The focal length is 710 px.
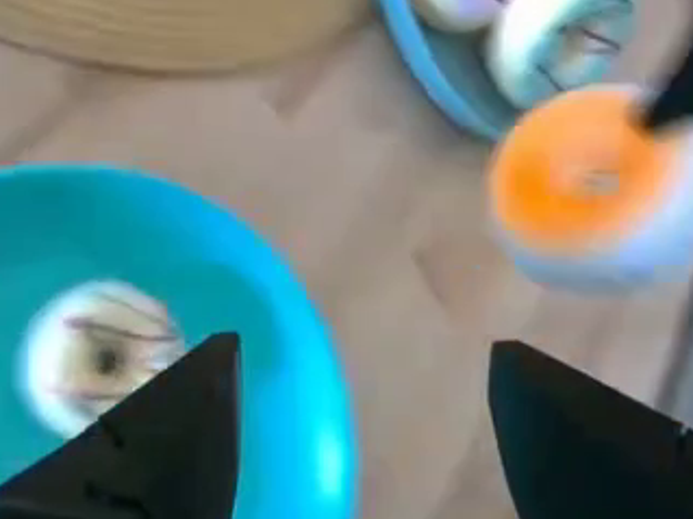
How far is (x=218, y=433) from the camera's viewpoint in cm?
8.3

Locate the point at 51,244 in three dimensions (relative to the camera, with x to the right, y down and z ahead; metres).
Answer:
(-0.090, -0.005, 0.209)

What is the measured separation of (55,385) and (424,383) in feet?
0.582

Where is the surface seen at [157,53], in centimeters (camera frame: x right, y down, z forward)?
(-6.6, -7.2, 24.2)

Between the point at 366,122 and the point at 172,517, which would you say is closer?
the point at 172,517

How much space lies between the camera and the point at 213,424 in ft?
0.263

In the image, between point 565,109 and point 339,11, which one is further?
point 339,11

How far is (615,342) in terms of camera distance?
1.440 ft

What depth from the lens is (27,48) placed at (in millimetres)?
214

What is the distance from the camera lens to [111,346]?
20.7 centimetres

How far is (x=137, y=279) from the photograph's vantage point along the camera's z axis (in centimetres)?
23.0

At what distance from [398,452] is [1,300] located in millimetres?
182

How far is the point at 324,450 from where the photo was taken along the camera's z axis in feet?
0.857

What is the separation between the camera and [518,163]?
0.142 metres

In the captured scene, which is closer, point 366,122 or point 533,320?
point 366,122

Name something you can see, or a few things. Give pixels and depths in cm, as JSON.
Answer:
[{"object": "cream donut", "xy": [101, 352], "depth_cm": 20.4}]

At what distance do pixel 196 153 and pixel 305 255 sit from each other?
0.061m

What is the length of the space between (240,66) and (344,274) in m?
0.095
